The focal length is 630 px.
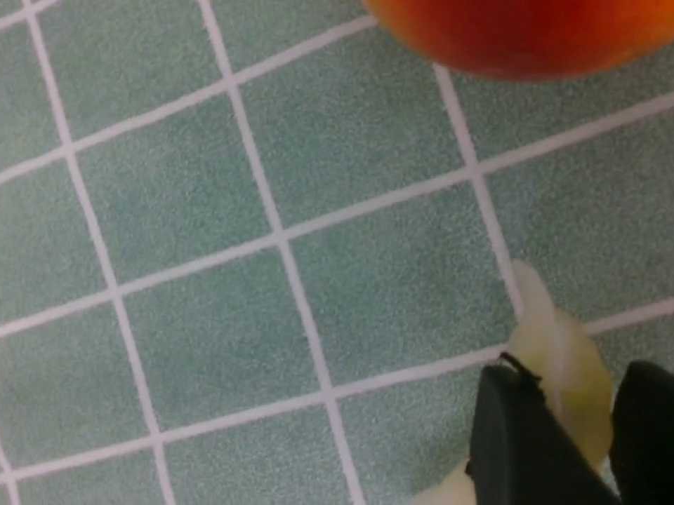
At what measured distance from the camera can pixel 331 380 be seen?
5.65 inches

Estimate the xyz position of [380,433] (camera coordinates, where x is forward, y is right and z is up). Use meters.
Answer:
(0.141, 0.010, -0.040)

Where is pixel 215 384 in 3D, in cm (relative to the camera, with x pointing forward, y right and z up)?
(15.0, -2.9, -3.1)

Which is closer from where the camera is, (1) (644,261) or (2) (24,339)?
(1) (644,261)

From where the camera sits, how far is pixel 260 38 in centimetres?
14.8

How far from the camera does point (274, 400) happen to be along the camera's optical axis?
0.481ft

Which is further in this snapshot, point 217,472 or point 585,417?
point 217,472

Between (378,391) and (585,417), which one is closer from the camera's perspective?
(585,417)

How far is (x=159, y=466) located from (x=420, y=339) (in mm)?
72

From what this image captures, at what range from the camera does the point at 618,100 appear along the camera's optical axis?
128 millimetres

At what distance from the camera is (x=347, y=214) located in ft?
0.47

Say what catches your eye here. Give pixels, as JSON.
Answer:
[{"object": "yellow-green dumpling", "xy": [559, 348]}]

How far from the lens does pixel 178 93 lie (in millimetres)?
153

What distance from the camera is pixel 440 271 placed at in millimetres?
137

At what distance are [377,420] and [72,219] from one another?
0.298 ft

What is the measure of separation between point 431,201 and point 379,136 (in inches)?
0.73

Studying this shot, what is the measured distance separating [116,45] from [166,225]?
47 millimetres

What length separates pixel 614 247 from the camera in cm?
12.9
